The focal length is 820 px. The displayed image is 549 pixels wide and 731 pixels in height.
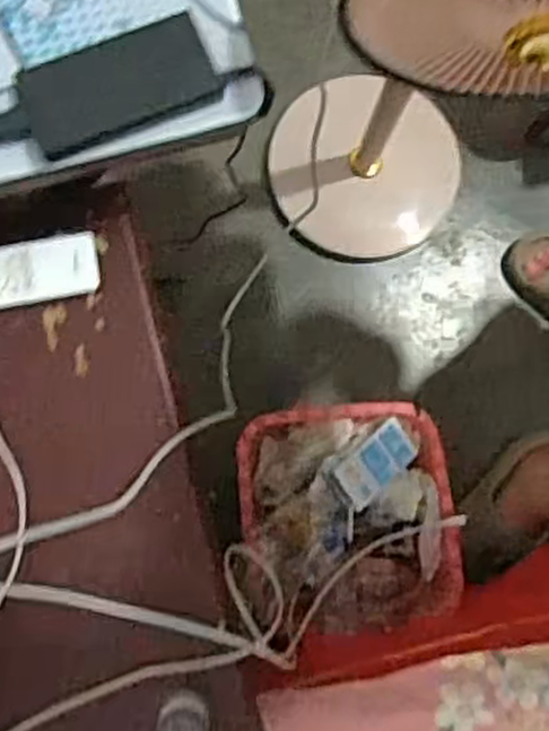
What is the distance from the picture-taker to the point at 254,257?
50.66 inches

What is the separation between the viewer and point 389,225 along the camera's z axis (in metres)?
1.316

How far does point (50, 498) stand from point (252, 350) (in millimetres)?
587

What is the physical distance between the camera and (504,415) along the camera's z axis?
129.6 cm

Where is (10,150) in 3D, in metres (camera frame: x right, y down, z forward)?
(-0.194, -0.158, 0.575)

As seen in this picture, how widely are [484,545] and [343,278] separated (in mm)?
420

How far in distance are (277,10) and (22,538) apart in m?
1.055

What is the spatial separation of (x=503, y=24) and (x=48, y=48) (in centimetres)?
33.2

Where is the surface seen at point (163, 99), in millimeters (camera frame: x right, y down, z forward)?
(-83, -199, 584)

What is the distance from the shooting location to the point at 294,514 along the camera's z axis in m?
1.018

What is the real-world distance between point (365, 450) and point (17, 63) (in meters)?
0.616

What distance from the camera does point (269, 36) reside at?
1.370 meters

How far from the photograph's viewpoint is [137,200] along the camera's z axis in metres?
1.221

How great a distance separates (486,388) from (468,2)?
0.890m

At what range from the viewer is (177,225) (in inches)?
48.87

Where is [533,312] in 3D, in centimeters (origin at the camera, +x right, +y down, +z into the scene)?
(40.1, -9.4, 131.9)

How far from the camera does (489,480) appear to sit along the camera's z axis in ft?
4.124

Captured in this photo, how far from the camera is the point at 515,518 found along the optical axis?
1.216 m
